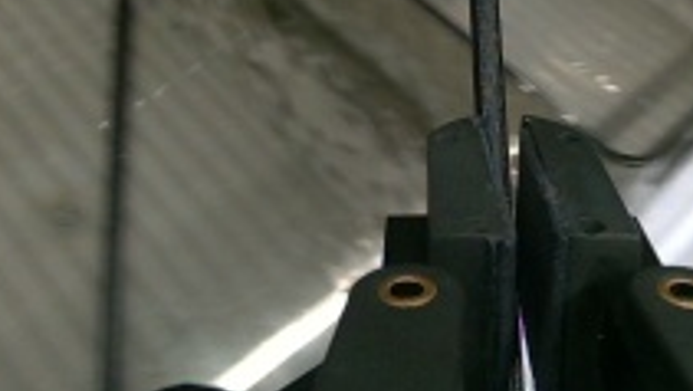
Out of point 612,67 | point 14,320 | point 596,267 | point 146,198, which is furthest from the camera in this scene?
point 612,67

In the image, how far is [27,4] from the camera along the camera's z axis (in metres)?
0.300

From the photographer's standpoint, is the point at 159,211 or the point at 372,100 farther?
the point at 159,211

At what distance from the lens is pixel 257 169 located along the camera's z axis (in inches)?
10.29

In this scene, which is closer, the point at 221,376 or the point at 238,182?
the point at 221,376

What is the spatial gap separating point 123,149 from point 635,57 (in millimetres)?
212

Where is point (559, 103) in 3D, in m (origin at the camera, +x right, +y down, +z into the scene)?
(0.088, -0.038, 0.283)

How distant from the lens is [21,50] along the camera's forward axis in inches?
11.31

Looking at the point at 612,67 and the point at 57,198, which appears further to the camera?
the point at 612,67

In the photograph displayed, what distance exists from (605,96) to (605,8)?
54mm

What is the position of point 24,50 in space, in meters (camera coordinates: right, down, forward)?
(-0.122, -0.056, 0.287)

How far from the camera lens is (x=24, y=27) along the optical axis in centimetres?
29.3

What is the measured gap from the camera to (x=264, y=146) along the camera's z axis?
266mm

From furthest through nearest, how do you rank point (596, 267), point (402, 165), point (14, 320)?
point (14, 320), point (402, 165), point (596, 267)

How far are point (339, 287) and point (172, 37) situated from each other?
0.127 meters

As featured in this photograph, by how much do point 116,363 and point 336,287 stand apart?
0.224 feet

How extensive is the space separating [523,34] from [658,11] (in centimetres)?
6.9

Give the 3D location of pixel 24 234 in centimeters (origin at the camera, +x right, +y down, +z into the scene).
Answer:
(-10.3, 1.2, 24.9)

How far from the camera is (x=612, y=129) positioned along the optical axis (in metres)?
0.277

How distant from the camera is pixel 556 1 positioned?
314 mm

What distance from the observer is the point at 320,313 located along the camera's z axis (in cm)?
23.4

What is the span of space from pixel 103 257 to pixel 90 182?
3.0 centimetres

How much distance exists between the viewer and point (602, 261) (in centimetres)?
7.3
